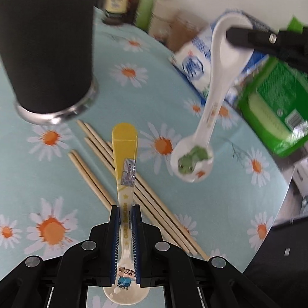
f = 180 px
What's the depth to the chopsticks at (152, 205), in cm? 18.3 centimeters.
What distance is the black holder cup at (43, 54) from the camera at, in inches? 4.6 inches.
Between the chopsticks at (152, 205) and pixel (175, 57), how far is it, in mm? 247 millimeters.
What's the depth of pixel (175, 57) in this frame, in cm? 28.4 centimeters.
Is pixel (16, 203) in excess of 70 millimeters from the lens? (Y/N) Y.
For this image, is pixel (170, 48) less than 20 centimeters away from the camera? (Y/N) N.
